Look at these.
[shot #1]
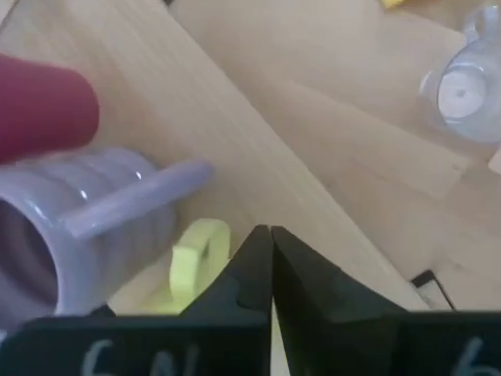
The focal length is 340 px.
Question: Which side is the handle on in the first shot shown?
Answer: left

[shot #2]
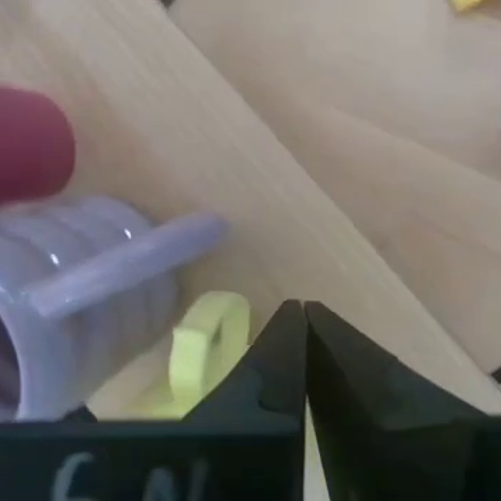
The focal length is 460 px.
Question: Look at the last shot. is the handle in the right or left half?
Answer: left

